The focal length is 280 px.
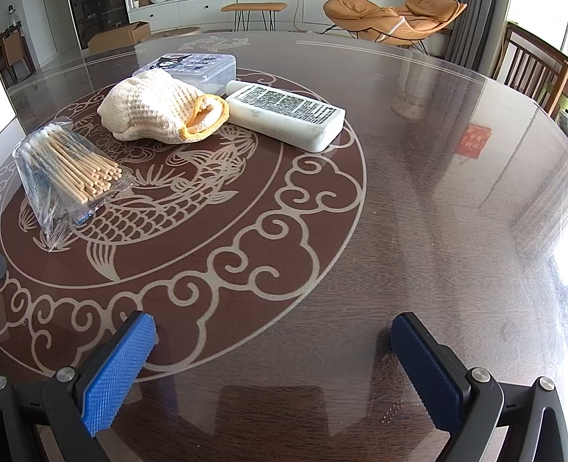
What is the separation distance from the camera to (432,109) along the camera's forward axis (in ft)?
0.834

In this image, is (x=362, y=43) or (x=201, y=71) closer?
(x=201, y=71)

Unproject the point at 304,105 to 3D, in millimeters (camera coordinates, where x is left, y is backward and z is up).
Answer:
(-16, -199, 96)

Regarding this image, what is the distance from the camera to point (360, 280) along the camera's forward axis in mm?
134

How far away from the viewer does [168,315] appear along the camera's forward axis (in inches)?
4.70

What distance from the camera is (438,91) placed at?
0.290 metres

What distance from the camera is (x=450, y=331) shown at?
0.385 feet

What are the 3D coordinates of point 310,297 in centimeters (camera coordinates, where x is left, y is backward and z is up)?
(-1.2, -12.8, -3.1)

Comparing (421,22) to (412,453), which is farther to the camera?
(421,22)

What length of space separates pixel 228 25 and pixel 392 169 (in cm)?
290.4

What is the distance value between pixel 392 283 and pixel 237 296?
77mm

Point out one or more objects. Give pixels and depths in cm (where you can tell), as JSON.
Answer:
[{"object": "clear lidded plastic box", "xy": [194, 65]}, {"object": "cream knitted glove", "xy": [157, 112], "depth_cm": 16.5}]

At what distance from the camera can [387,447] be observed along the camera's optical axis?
0.086 metres

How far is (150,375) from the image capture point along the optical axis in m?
0.102

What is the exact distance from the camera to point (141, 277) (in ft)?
0.427

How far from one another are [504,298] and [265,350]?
5.61 inches

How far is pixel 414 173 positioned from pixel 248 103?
13.5cm

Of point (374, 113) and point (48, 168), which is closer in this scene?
point (48, 168)
